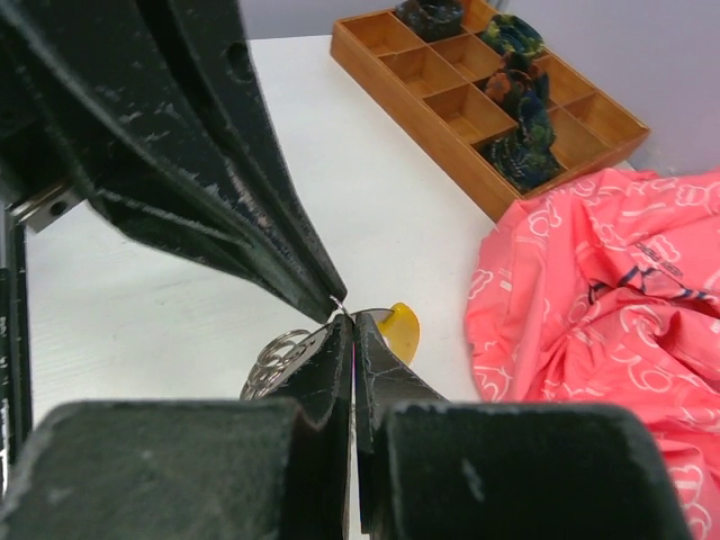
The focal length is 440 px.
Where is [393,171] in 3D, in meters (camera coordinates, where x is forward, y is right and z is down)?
(0.501, 0.038, -0.114)

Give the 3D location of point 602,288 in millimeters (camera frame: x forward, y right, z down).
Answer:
(443, 246, 17)

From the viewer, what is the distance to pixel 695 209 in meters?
0.461

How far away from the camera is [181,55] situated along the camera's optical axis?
9.8cm

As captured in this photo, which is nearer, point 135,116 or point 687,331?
point 135,116

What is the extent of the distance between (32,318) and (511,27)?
0.654 metres

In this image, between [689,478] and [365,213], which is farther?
[365,213]

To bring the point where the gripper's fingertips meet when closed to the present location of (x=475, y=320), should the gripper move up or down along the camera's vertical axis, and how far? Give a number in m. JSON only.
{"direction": "down", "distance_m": 0.027}

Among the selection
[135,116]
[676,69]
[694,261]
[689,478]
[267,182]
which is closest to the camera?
[135,116]

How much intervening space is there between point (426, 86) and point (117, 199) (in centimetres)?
53.8

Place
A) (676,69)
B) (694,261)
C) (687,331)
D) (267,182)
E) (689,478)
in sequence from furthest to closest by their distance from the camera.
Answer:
1. (676,69)
2. (694,261)
3. (687,331)
4. (689,478)
5. (267,182)

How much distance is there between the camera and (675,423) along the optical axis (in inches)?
12.54

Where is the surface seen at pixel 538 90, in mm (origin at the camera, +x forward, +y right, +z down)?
(528, 216, -219)

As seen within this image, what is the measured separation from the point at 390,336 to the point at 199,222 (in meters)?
0.095

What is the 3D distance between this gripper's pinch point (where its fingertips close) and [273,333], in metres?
0.239

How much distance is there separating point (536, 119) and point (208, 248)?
420 mm

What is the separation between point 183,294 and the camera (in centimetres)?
38.1

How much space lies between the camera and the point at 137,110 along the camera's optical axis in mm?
92

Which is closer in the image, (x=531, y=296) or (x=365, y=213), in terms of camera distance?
(x=531, y=296)

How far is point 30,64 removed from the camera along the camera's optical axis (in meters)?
0.090

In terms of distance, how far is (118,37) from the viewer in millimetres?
85

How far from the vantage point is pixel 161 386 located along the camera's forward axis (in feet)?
1.105

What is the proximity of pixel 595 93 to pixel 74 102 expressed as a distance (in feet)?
2.110

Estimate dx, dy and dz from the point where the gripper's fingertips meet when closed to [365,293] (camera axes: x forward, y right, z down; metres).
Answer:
(0.261, 0.007, 0.003)

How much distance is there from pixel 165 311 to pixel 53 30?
1.059 ft

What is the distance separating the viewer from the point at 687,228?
451 millimetres

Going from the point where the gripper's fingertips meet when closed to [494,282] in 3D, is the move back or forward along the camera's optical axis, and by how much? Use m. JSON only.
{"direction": "forward", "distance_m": 0.235}
